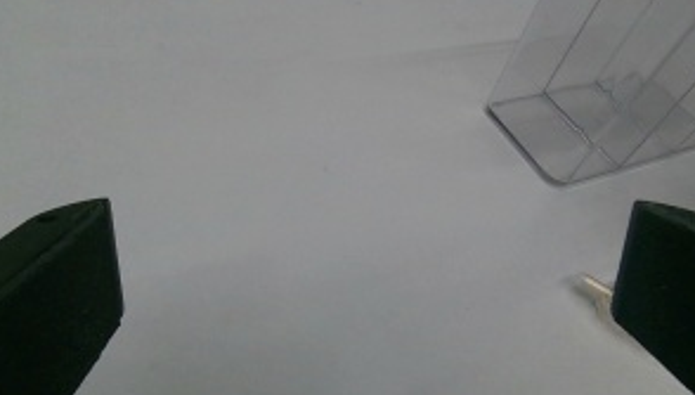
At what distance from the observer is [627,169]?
0.846ft

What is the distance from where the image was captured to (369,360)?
0.17 m

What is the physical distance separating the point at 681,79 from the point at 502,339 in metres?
0.12

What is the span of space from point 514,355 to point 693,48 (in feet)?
0.42

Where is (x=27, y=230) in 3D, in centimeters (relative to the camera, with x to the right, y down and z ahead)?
(-4.8, 0.5, 7.5)

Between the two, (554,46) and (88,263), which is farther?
(554,46)

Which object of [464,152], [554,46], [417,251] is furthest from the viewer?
[464,152]

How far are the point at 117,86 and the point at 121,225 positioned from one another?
0.08m

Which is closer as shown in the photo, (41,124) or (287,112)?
(41,124)

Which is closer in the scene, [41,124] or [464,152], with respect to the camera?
[41,124]

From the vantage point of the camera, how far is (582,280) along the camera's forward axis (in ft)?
0.68

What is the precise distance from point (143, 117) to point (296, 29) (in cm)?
10.4

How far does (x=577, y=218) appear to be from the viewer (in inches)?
9.03

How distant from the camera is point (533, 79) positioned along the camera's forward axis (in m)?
0.23

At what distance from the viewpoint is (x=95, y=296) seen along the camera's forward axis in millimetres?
80

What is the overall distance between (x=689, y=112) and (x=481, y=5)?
15.1 cm

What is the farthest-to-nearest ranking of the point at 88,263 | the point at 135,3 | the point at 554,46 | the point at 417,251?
the point at 135,3 > the point at 554,46 > the point at 417,251 > the point at 88,263

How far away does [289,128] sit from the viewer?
0.753ft

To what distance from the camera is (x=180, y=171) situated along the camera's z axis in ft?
0.66

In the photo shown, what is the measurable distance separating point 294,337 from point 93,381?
0.06 metres

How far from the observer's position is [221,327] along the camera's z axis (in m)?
0.16

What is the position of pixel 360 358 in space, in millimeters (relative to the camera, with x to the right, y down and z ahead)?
(4, 53, 167)

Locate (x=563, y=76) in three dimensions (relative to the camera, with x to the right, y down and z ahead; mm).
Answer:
(91, -51, 220)
